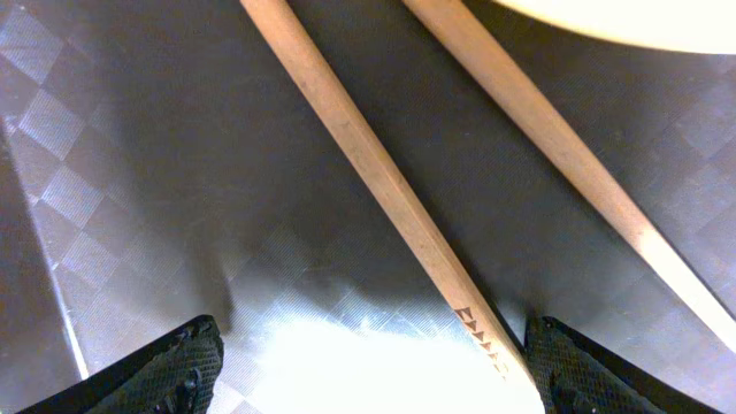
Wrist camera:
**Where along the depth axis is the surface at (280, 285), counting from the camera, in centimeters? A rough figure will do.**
around 10 cm

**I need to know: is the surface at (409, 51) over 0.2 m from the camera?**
no

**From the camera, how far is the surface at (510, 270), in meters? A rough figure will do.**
around 0.09 m

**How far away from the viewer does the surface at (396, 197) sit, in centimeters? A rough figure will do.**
around 9 cm

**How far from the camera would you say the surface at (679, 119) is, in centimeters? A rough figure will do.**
around 8 cm

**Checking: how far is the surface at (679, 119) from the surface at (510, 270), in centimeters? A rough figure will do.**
around 5 cm

